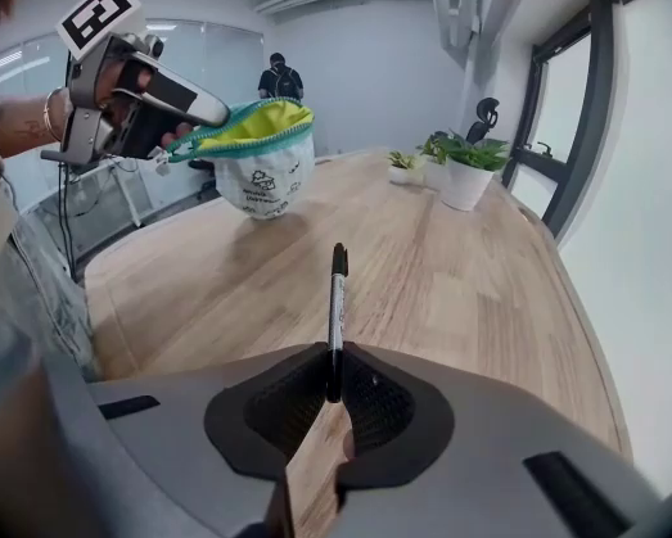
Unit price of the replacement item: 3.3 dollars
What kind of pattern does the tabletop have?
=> Light wood grain
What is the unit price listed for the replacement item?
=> The listed unit price is 3.3 dollars.
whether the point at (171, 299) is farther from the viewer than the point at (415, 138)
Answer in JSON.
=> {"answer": false}
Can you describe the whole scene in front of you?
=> I'm looking along a light wooden table in a bright room with white walls, with potted plants on the right side. On the left, a hand-held gripper with a black-and-white square marker is at the edge of an open white and teal pouch with a yellow-green lining. In the background, a person dressed in dark clothing has their back to me.
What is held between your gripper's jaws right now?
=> A marker pen with a black cap
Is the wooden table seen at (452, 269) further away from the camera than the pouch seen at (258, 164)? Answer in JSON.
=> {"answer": true}
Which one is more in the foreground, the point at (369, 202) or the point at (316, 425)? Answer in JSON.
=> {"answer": "point at (316, 425)"}
